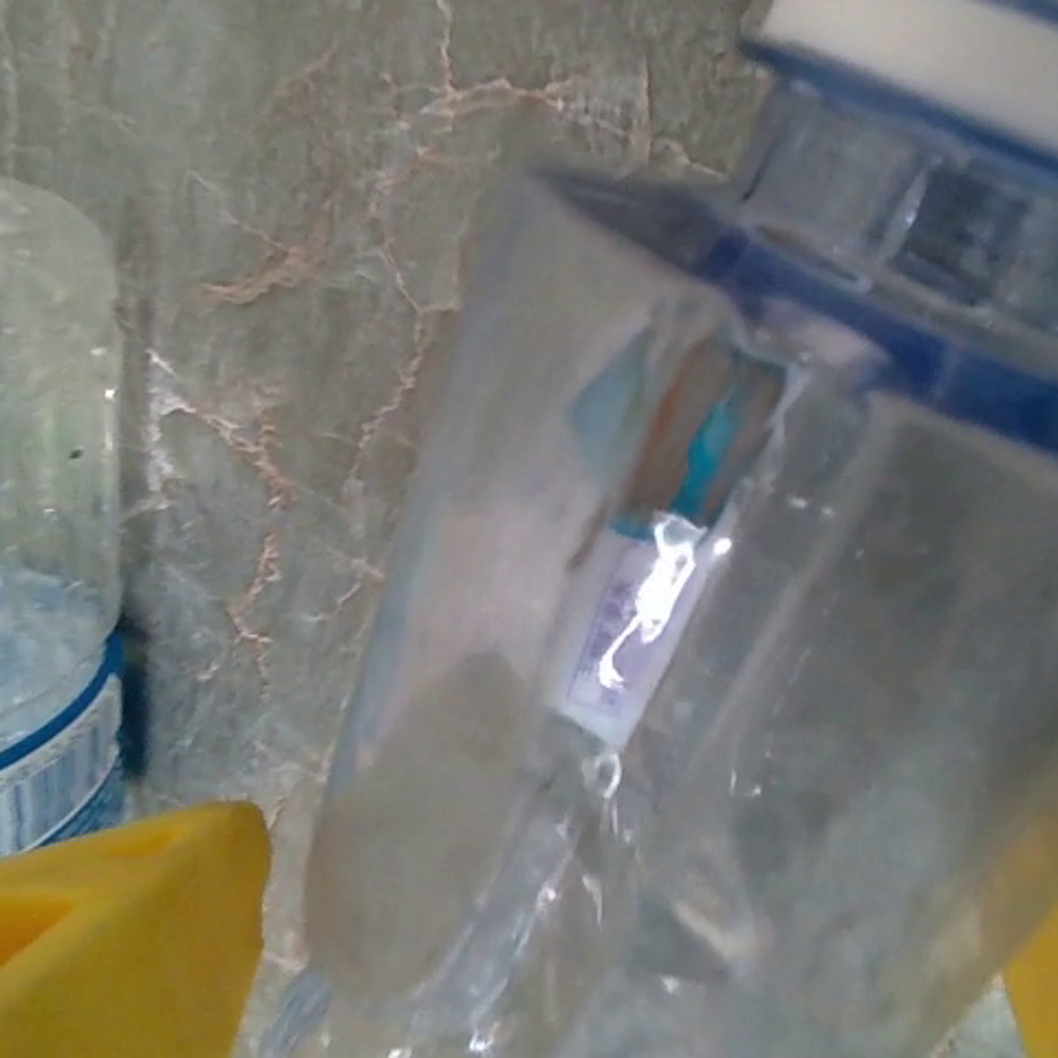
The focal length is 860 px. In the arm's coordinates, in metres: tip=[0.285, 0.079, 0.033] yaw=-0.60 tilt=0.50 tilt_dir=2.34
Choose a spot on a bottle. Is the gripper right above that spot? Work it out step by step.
Bottle: at (16, 704)
Where the gripper would land: (703, 749)
Gap right in the picture ≈ -0.093 m
Gap up in the picture ≈ -0.003 m
Picture right, in the arm's axes = (cos(yaw), sin(yaw)) = (cos(-0.60), sin(-0.60)) = (0.825, -0.565)
Picture up, in the arm's axes = (-sin(yaw), cos(yaw)) = (0.565, 0.825)
Move = gap right × picture right + gap up × picture up = -0.093 × (0.825, -0.565) + (-0.003) × (0.565, 0.825) = (-0.078, 0.050) m
Goal = tip + move = (0.285, 0.079) + (-0.078, 0.050) = (0.207, 0.129) m
Distance to move = √((-0.078)² + 0.050²) = 0.093 m
Lined up (within 0.02 m)? 0.093 ≥ 0.02, so no
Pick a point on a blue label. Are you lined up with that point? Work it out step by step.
Blue label: at (51, 787)
Where the gripper would land: (703, 749)
Gap right in the picture ≈ -0.097 m
Gap up in the picture ≈ -0.020 m
Picture right, in the arm's axes = (cos(yaw), sin(yaw)) = (cos(-0.60), sin(-0.60)) = (0.825, -0.565)
Picture up, in the arm's axes = (-sin(yaw), cos(yaw)) = (0.565, 0.825)
Move = gap right × picture right + gap up × picture up = -0.097 × (0.825, -0.565) + (-0.020) × (0.565, 0.825) = (-0.091, 0.038) m
Goal = tip + move = (0.285, 0.079) + (-0.091, 0.038) = (0.194, 0.117) m
Distance to move = √((-0.091)² + 0.038²) = 0.099 m
Lined up (within 0.02 m)? 0.099 ≥ 0.02, so no
